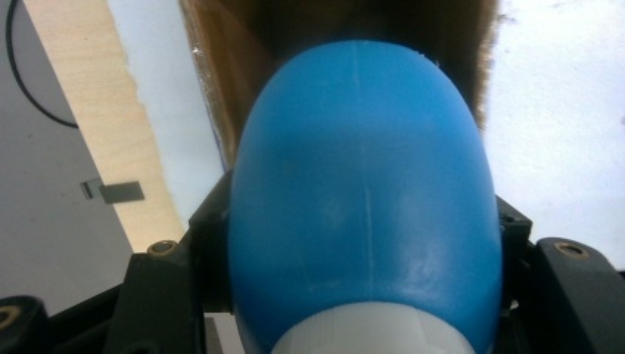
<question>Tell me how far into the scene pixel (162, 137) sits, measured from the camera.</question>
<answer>approximately 29.9 cm</answer>
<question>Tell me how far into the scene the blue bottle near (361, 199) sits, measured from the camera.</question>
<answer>approximately 6.4 cm</answer>
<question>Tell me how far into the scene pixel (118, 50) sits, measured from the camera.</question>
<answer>approximately 27.9 cm</answer>
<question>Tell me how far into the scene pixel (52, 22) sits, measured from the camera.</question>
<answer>approximately 27.4 cm</answer>
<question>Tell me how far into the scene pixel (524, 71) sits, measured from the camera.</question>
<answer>approximately 25.9 cm</answer>
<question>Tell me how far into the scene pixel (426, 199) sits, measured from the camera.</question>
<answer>approximately 6.4 cm</answer>
